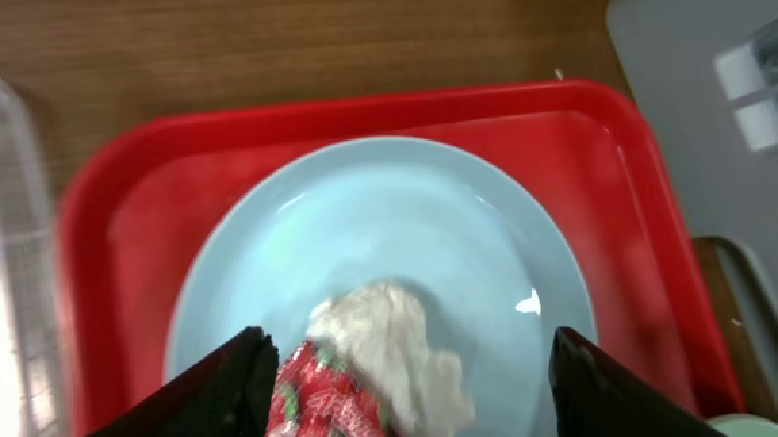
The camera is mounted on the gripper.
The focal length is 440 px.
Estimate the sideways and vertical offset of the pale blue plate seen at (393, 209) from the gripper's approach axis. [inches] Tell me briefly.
Move 0.4 inches left and 1.1 inches down.
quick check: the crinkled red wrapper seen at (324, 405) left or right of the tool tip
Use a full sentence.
To line up with the crinkled red wrapper seen at (324, 405), the gripper must shift left.
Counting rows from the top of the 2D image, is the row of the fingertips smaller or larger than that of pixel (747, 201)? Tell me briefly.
The row number is larger for the fingertips.
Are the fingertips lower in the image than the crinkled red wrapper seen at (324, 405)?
No.
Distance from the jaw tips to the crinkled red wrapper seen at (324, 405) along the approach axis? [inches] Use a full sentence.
The fingertips would draw level with the crinkled red wrapper seen at (324, 405) after a forward move of 1.8 inches.
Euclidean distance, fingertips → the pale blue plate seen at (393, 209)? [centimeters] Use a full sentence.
From the end effector fingertips to the pale blue plate seen at (393, 209) it is 12.0 centimeters.
